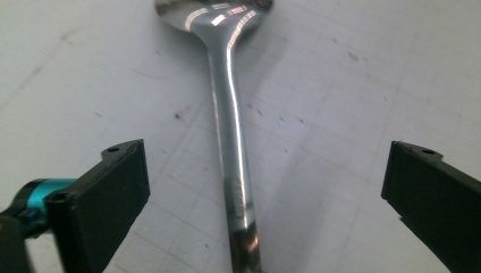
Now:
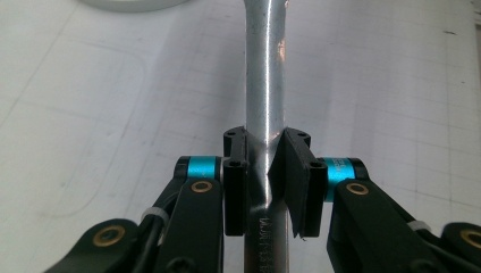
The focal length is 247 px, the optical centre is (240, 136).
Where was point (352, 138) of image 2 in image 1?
[434, 72]
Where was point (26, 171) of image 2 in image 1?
[125, 35]
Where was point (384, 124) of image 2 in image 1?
[468, 67]
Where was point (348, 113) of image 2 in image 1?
[434, 51]
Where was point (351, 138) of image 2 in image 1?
[433, 72]
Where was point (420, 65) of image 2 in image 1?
out of view
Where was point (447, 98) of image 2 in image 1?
out of view
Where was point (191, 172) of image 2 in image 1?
on the gripper
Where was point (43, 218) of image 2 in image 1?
[136, 76]
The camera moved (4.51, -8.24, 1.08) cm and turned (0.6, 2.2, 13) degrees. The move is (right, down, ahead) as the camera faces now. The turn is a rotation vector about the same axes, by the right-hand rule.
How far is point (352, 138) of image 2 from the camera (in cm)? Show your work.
In image 1: (434, 72)
Lens distortion: small
Corrected for the turn = (434, 72) rotated by (-0.6, -2.2, -13) degrees = (400, 37)
Shift in y = 37 - 138 = -101 px
Pixels from centre = 37 - 136 = -99 px
Depth = (focal length * move down - pixels from centre * move ahead) / shift = (247 * (-8.24) - (-99) * 1.08) / (-101) = (-2035.28 - (-106.92)) / (-101) = -1928.36 / (-101) = 19.1 cm
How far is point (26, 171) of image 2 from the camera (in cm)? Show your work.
In image 1: (125, 35)
Lens distortion: small
Corrected for the turn = (125, 35) rotated by (-0.6, -2.2, -13) degrees = (94, 66)
Shift in y = 66 - 171 = -105 px
Pixels from centre = 66 - 136 = -70 px
Depth = (focal length * move down - pixels from centre * move ahead) / shift = (247 * (-8.24) - (-70) * 1.08) / (-105) = (-2035.28 - (-75.6)) / (-105) = -1959.68 / (-105) = 18.7 cm
